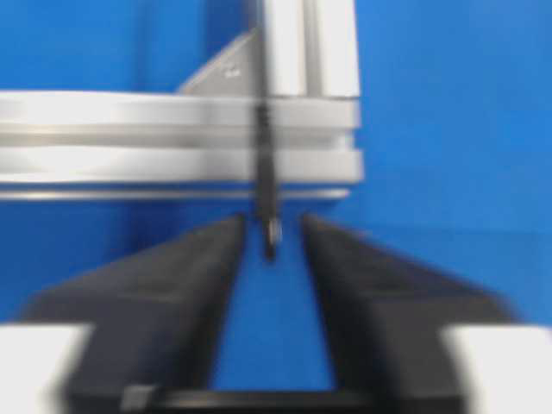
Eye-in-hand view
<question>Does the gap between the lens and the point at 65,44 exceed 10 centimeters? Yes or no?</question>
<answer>yes</answer>
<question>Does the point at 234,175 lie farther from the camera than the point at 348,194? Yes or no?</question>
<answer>no</answer>
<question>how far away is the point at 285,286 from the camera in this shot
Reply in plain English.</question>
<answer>From the lens, the point at 285,286 is about 19.7 centimeters away.</answer>
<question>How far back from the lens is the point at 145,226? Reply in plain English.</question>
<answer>The camera is separated from the point at 145,226 by 19.5 centimeters.</answer>
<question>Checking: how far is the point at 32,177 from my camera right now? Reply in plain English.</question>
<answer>The point at 32,177 is at a depth of 17.1 centimeters.</answer>
